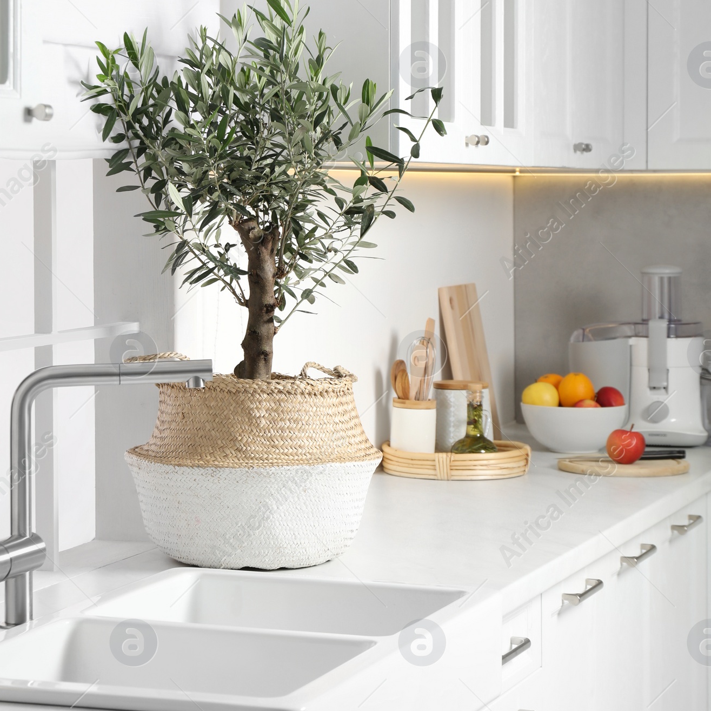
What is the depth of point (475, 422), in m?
2.88
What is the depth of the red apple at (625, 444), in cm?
290.0
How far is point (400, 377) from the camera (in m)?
2.94
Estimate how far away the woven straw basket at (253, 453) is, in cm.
198.7
